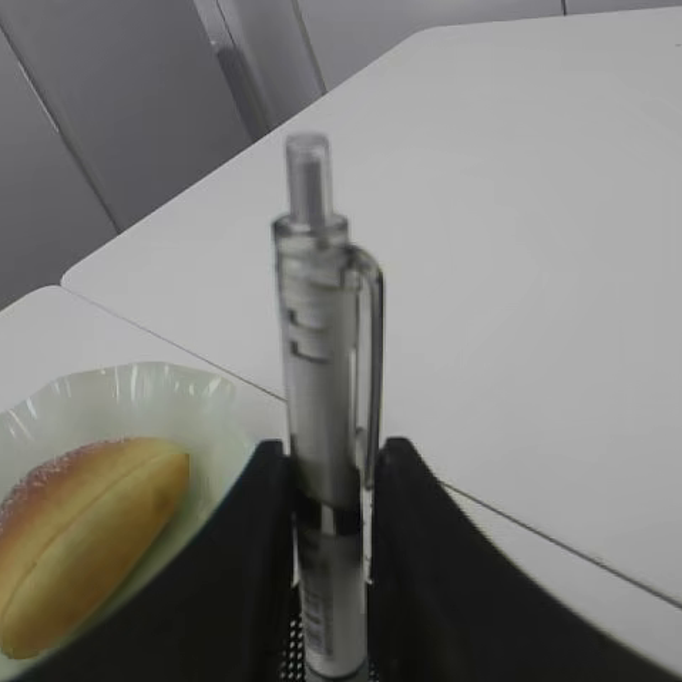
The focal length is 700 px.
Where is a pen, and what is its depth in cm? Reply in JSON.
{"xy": [322, 412], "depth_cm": 10.2}
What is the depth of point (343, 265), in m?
0.093
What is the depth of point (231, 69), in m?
1.440
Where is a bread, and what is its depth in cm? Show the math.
Position in the image: (76, 533)
Endpoints: (22, 479), (124, 581)
Size in pixels = √((124 - 22)² + (581 - 479)²) = 144 px
Actual size ≈ 7.0 cm
Distance = focal length × actual size / size in pixels = 700 × 7.0 / 144 = 34.0 cm
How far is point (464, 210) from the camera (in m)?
0.548
